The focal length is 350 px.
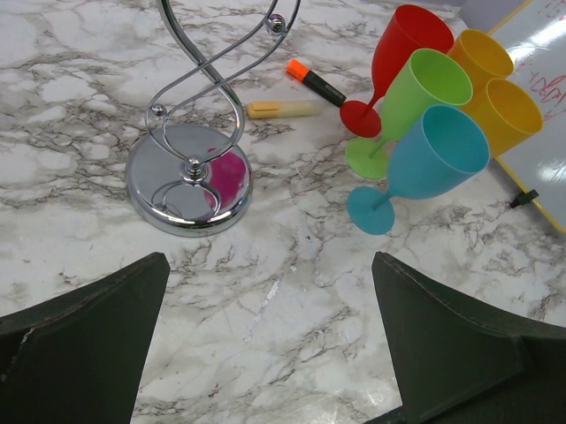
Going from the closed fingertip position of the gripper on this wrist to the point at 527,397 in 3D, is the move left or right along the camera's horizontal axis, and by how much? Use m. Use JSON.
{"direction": "right", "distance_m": 0.048}

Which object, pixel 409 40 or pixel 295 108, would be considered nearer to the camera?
pixel 409 40

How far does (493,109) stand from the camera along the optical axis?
386 millimetres

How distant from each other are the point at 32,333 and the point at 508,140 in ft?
1.54

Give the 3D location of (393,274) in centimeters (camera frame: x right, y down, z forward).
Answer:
(3.8, 2.0, 12.2)

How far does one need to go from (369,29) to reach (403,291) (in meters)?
0.71

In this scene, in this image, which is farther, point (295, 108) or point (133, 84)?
point (295, 108)

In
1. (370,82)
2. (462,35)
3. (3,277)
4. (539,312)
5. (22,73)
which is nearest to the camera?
(3,277)

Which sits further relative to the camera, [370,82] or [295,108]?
[370,82]

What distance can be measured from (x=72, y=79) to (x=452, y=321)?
1.647 feet

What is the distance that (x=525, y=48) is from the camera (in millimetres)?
560

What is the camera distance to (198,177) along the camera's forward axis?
399mm

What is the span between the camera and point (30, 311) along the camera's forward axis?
8.4 centimetres

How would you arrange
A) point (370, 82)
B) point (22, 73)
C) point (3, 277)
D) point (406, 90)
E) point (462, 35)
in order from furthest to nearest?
point (370, 82), point (462, 35), point (22, 73), point (406, 90), point (3, 277)

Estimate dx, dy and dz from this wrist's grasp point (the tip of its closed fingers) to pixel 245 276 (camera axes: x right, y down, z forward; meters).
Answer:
(-0.039, 0.048, 0.239)

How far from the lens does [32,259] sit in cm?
33.0

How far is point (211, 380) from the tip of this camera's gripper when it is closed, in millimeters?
240

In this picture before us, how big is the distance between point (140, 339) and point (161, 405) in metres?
0.24

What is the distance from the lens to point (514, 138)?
1.302ft

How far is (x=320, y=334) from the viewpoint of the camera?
1.266 feet

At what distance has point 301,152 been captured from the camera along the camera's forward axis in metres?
0.49

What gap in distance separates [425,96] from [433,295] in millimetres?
327

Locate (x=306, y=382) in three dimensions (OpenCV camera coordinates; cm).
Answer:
(2.1, 17.3, 35.9)

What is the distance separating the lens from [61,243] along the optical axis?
34.4 centimetres

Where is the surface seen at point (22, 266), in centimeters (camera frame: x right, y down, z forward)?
(-25.0, 4.7, 32.4)

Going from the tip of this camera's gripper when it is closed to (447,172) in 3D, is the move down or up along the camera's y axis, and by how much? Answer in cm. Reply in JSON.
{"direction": "up", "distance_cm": 6.0}

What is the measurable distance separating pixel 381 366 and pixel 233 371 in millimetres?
169
